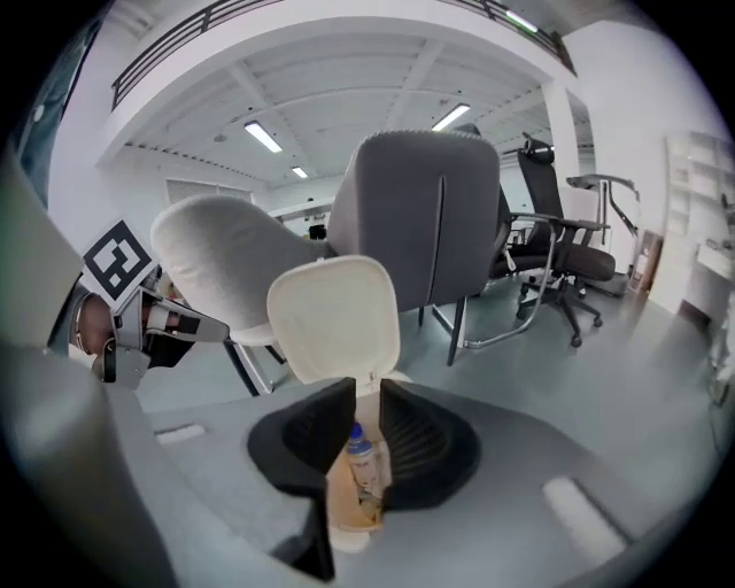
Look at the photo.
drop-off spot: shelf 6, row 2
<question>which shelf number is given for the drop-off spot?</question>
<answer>the drop-off spot is on shelf 6.</answer>
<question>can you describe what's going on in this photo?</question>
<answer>it's a fisheye view of a bright indoor room with white walls, a grey-green floor and several chairs. in front there's a cream bin with its lid up and a bottle inside, right by the black gripper fingers. a black and white square marker and part of another gripper show up on the left.</answer>
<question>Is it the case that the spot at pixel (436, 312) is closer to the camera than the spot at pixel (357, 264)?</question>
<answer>no</answer>
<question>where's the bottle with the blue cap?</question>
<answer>in the cream bin</answer>
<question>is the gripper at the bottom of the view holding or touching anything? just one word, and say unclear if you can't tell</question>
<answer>unclear</answer>
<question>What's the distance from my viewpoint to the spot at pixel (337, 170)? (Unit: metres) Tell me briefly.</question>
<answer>Close to 4.756 m.</answer>
